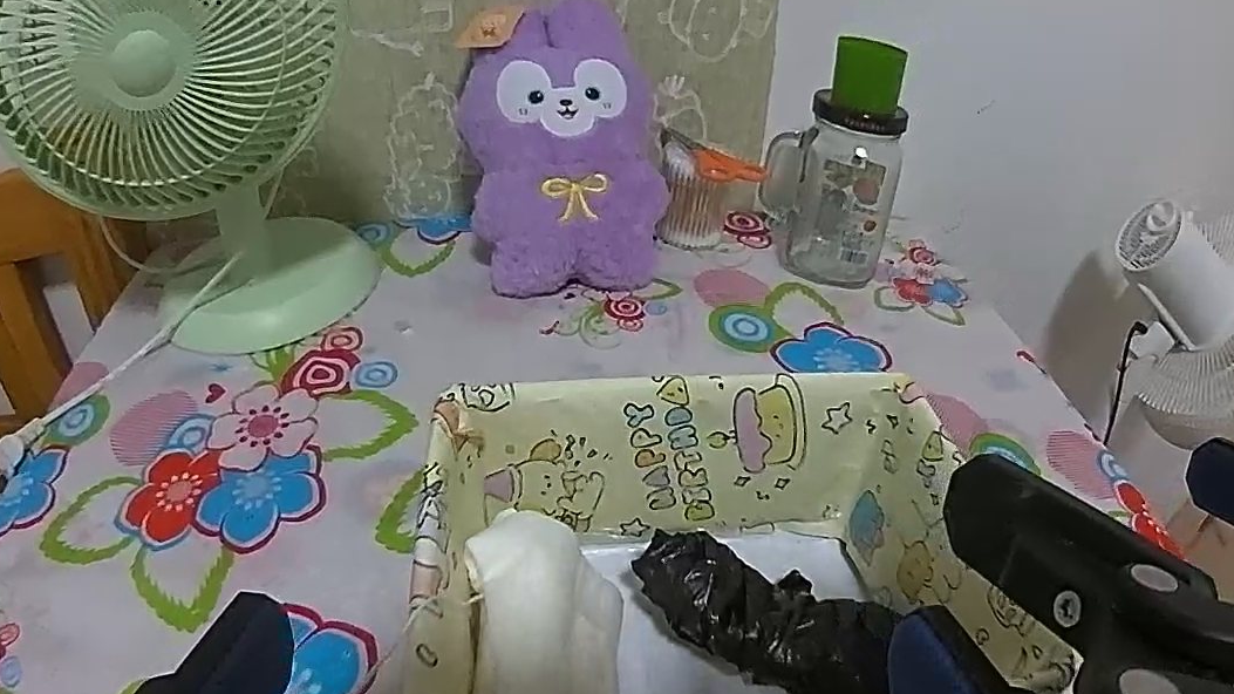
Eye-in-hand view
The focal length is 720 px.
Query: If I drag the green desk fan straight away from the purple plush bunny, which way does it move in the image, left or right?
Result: left
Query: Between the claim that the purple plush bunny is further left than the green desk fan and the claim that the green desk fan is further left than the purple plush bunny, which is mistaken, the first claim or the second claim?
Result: the first claim
